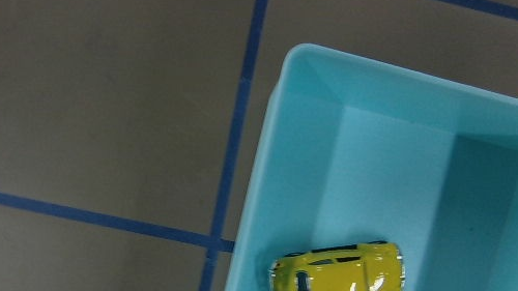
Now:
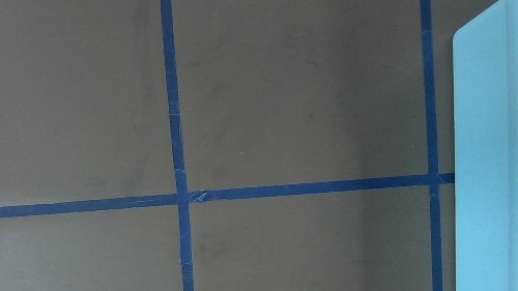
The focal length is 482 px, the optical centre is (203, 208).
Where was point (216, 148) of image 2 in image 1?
out of view
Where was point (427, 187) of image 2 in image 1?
[204, 250]
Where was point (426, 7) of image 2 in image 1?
[252, 54]
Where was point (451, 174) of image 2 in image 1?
[232, 242]
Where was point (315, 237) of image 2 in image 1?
[67, 268]
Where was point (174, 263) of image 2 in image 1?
out of view
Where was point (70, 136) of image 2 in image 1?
out of view
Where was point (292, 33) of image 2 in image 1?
[96, 40]
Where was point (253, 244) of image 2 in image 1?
out of view
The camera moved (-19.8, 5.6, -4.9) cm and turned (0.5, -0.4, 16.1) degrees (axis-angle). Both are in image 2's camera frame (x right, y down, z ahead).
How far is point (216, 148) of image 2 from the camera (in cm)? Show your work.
In image 1: out of view, so can't triangulate
Depth ≈ 44.4 cm
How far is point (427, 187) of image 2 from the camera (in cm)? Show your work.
In image 1: (204, 250)
Lens distortion: small
Corrected for the turn = (204, 250) rotated by (-0.5, 0.4, -16.1) degrees = (220, 252)
Parallax in x = 220 - 427 = -207 px
Pixels from centre = 220 - 203 = 17 px
Depth = (focal length × move right - pixels from centre × move ahead) / parallax = (482 × (-19.8) - 17 × (-4.9)) / (-207) = (-9543.6 - (-83.3)) / (-207) = -9460.3 / (-207) = 45.7 cm
